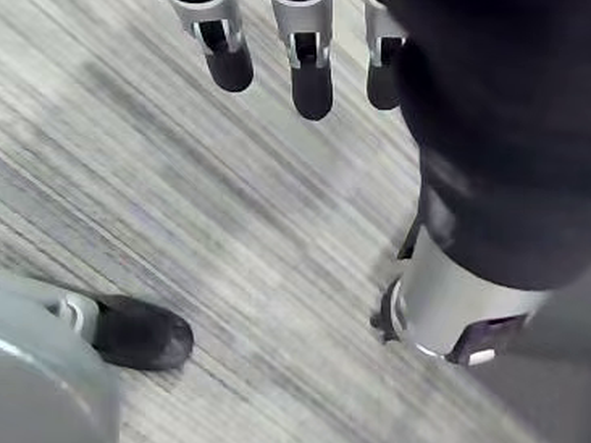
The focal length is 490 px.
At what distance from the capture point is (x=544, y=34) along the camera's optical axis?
2.45 inches

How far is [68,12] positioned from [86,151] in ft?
0.53

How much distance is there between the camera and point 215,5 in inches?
6.18

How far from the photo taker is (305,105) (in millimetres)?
230

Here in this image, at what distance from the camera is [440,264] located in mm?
128

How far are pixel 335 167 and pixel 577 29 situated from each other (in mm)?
610

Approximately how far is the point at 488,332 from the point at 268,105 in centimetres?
53.9

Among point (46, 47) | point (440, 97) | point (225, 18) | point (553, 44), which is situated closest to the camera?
point (553, 44)

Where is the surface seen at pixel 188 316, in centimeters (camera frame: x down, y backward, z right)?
(10.8, -60.8, -12.1)

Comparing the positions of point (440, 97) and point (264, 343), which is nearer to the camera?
point (440, 97)

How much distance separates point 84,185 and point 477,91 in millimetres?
572

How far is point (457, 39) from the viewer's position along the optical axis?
72 mm

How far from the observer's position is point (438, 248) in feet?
0.40

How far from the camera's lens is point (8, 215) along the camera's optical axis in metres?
0.56

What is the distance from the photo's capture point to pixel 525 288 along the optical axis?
12.0cm

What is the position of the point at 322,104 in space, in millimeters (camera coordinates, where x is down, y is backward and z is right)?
(-57, -232, 13)

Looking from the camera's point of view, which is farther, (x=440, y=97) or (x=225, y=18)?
(x=225, y=18)

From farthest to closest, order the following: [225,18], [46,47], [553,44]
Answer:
[46,47] > [225,18] > [553,44]

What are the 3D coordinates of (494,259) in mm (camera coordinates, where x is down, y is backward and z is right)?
(9, -111, 47)

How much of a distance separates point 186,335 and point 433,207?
51.9 centimetres

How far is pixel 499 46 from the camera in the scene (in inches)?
2.66

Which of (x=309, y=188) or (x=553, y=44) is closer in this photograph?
(x=553, y=44)

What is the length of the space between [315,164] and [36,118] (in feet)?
1.05
